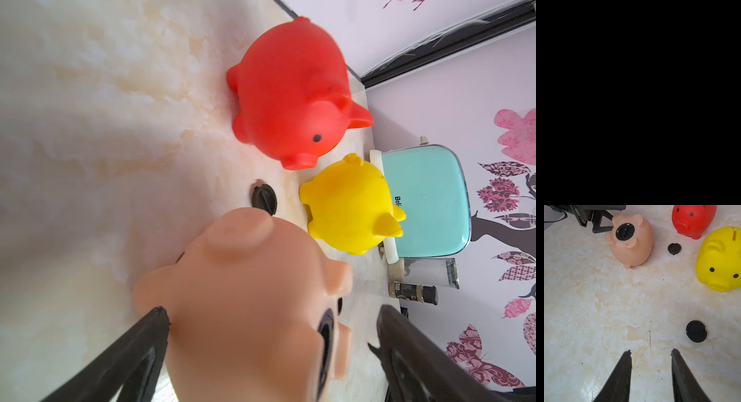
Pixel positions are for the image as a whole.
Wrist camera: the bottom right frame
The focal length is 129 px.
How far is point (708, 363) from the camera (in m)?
0.22
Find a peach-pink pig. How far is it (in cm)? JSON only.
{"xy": [636, 241], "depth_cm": 27.1}
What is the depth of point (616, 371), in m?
0.07
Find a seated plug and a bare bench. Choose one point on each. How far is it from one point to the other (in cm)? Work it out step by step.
Seated plug: pixel (625, 231), depth ≈ 28.7 cm
Bare bench: pixel (570, 303), depth ≈ 33.4 cm
Offset across the image ≈ 21.6 cm
Depth offset = 33.4 - 28.7 = 4.7 cm
Total distance = √(offset across the image² + depth offset²) = √(21.6² + 4.7²) = 22.1 cm
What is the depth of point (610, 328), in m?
0.28
